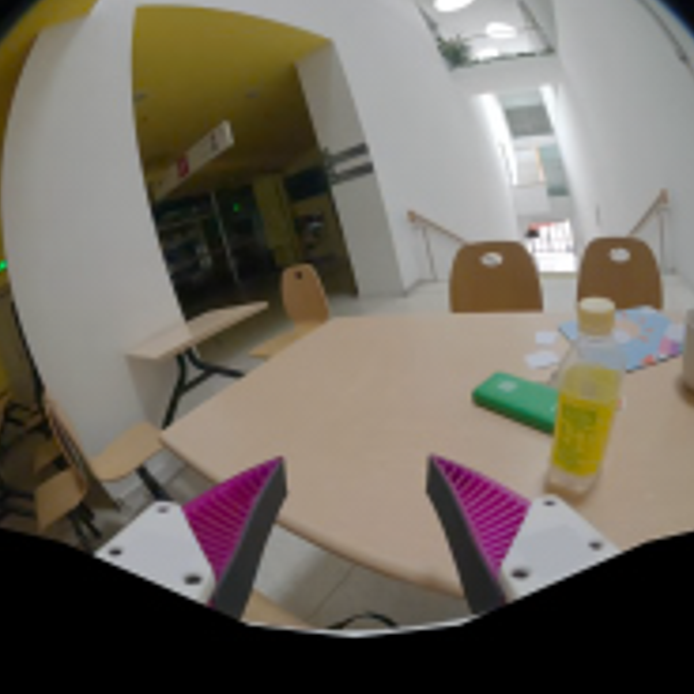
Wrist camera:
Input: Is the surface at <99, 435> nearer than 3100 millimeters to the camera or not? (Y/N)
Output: Y
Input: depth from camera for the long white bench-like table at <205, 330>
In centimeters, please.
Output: 129.4 centimeters
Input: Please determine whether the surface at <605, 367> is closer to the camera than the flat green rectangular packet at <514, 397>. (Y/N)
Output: Y
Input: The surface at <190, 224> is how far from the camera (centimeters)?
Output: 693.6 centimeters
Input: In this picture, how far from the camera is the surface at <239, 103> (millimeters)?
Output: 3388 millimeters
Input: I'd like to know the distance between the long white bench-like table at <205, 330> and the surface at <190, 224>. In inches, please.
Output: 279.1 inches
